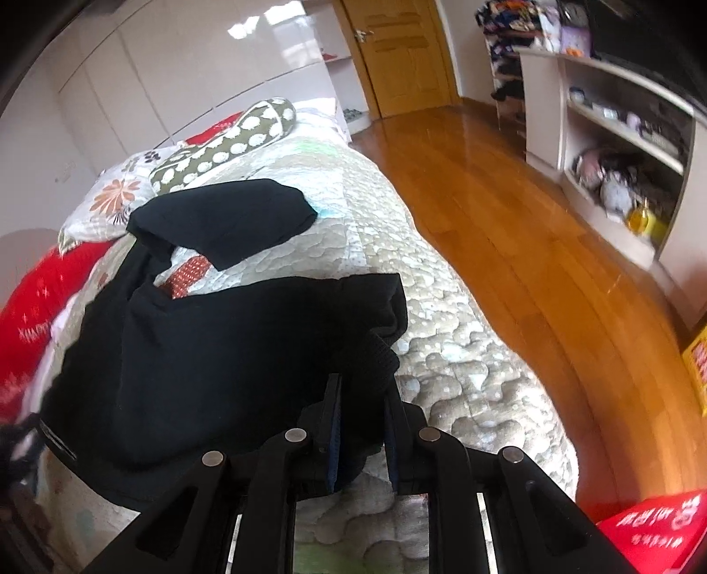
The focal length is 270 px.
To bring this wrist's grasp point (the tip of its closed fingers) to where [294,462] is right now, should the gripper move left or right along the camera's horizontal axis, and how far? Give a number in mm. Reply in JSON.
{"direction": "left", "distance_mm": 19}

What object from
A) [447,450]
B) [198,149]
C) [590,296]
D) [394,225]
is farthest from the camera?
[590,296]

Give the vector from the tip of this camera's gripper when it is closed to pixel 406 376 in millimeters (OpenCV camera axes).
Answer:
(27, -2, 14)

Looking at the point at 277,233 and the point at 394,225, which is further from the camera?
the point at 394,225

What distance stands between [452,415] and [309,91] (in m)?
2.177

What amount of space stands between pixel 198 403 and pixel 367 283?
12.4 centimetres

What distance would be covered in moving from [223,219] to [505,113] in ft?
7.042

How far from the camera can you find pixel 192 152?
519mm

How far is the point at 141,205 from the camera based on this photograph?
56.5 cm

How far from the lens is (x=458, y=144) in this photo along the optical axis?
1420mm

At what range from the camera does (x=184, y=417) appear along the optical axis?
131 mm

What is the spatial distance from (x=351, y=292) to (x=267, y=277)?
0.085 m

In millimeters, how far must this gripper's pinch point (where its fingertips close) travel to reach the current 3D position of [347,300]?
48

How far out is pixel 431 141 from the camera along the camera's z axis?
60.66 inches

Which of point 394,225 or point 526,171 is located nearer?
point 394,225

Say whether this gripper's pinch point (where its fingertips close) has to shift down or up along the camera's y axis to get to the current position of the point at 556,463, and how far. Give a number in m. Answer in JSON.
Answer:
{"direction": "down", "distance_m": 0.041}

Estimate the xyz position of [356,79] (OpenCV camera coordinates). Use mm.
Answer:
(12, -2170, 1843)

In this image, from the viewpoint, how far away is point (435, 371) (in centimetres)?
14.5

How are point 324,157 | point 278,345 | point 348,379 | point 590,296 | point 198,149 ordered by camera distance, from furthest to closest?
point 590,296
point 198,149
point 324,157
point 278,345
point 348,379

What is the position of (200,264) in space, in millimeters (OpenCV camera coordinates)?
(-159, -49, 244)

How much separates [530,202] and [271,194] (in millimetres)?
1148

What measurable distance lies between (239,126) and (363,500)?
2.286 feet

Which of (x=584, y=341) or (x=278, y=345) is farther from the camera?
(x=584, y=341)

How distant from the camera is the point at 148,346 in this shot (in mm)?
163

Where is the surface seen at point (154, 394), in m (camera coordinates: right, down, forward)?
(-0.135, 0.055, 0.140)

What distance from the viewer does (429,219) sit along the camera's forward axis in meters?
1.007

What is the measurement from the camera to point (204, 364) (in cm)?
14.6
